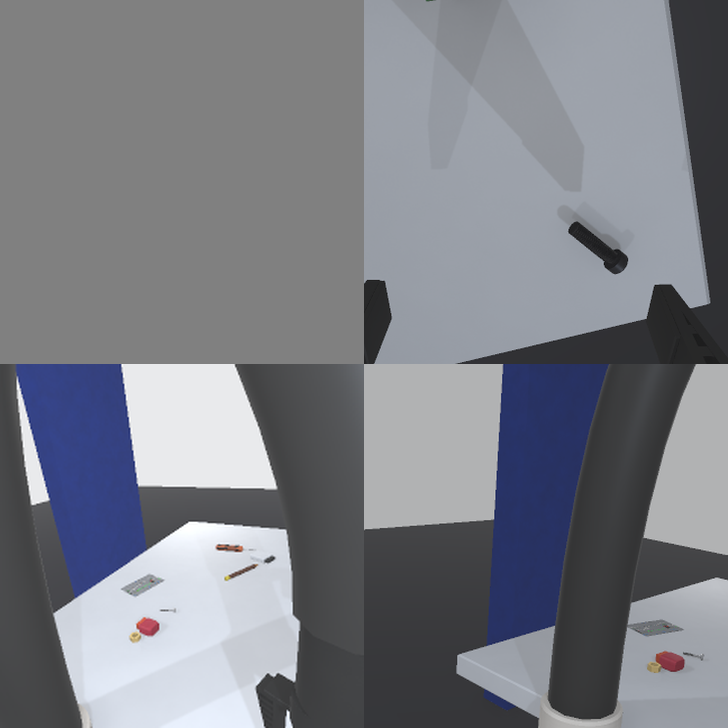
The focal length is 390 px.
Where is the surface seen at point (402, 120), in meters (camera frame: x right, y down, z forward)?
(-0.050, -0.021, 0.134)

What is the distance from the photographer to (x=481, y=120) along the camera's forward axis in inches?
5.32

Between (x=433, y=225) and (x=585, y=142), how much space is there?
2.65 inches

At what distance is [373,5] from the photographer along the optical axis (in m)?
0.12

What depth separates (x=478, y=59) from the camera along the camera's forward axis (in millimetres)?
126

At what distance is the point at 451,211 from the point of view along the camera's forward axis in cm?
15.1

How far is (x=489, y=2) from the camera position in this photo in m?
0.12

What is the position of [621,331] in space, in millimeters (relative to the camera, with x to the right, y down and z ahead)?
(222, 445, 1181)

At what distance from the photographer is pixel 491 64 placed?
0.13 m

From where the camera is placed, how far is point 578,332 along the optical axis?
0.600 feet

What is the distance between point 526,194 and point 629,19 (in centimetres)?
7.0

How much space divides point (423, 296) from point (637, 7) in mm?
140

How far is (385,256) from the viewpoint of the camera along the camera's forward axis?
0.16 metres

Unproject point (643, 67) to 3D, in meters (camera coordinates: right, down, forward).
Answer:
(0.032, -0.038, 0.130)

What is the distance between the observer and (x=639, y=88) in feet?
0.44
